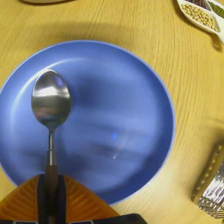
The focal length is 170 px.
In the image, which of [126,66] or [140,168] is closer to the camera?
[140,168]

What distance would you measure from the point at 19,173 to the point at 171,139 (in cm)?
16.7

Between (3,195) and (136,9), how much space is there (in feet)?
1.236

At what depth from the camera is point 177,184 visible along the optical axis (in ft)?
0.570

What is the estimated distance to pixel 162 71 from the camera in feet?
0.663

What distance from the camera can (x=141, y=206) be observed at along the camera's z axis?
167 millimetres

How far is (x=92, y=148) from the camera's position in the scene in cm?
17.4

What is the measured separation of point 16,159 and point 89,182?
0.088m

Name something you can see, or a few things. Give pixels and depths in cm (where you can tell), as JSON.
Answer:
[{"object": "round blue plate", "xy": [131, 91], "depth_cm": 18.8}, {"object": "spoon", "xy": [51, 100]}]

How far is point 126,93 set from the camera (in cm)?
18.8

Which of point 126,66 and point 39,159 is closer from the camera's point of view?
point 39,159

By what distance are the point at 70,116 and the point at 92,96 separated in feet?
0.116

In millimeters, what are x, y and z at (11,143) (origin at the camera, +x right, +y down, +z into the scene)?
(-113, 43, 163)

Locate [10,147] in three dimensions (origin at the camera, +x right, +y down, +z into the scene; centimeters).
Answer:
(-11.3, 4.8, 16.1)

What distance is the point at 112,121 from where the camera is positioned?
181mm

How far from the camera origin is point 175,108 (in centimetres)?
19.2

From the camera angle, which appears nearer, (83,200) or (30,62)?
(83,200)

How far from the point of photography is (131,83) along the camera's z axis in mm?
190
